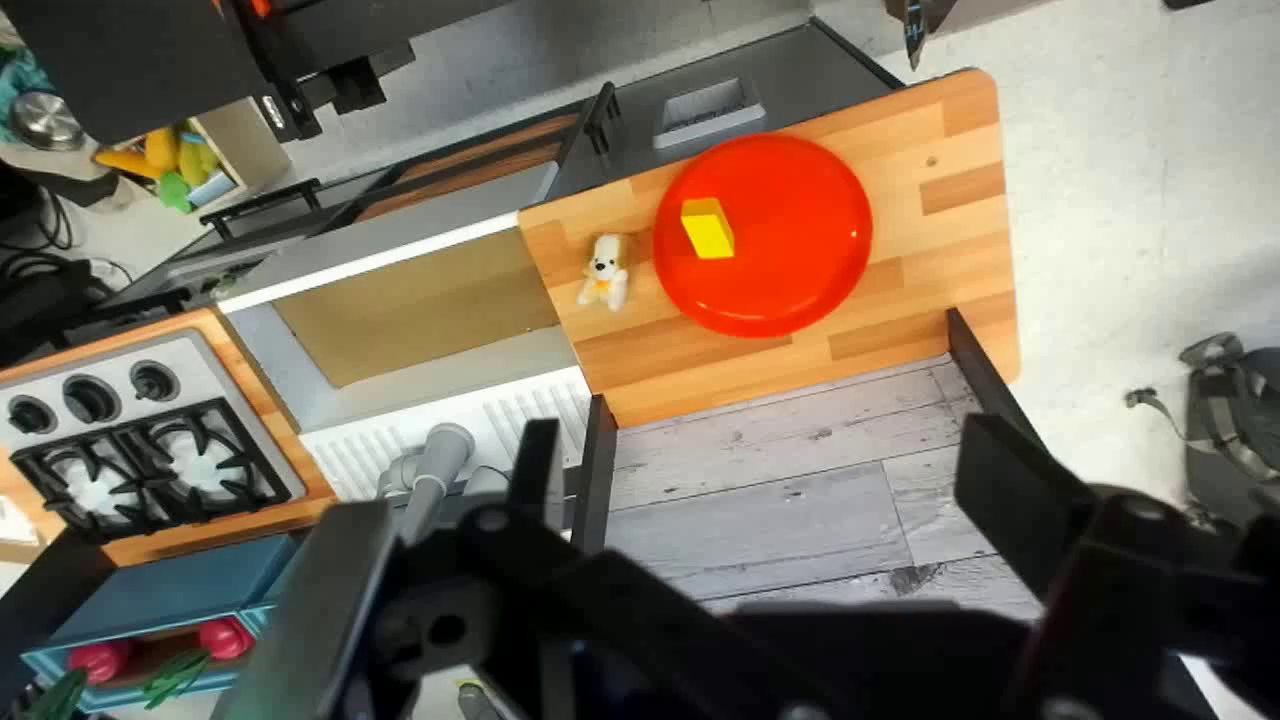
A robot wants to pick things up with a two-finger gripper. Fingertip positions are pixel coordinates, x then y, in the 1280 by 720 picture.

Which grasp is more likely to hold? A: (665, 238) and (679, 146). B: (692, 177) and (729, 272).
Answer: B

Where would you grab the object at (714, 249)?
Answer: [[682, 237], [739, 215]]

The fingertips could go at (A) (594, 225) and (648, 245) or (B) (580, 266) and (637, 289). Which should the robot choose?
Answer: B

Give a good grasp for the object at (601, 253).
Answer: [[579, 260], [641, 283]]

